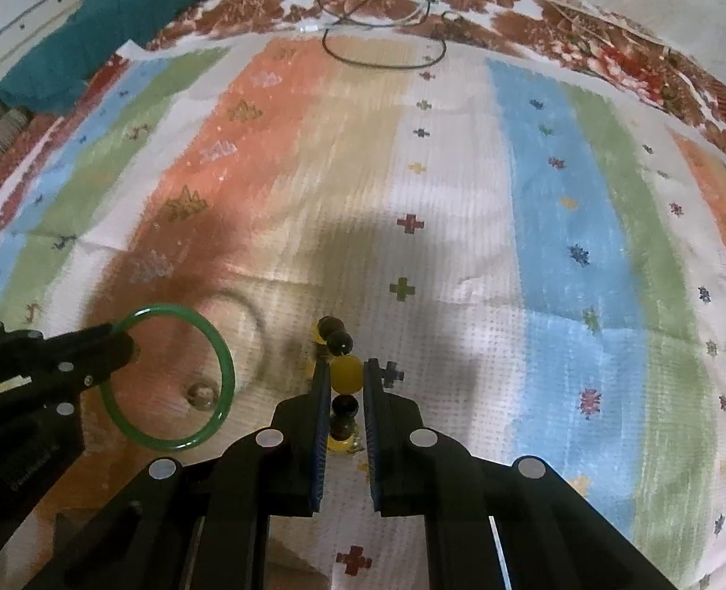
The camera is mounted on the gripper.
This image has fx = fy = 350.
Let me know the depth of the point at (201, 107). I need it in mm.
Approximately 332mm.
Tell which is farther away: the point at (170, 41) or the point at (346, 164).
The point at (170, 41).
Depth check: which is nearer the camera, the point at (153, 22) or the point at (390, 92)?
The point at (390, 92).
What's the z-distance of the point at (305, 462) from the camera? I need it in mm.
Approximately 71mm.
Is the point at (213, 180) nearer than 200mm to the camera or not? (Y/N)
N.
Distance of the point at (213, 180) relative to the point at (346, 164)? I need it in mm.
Approximately 119mm.
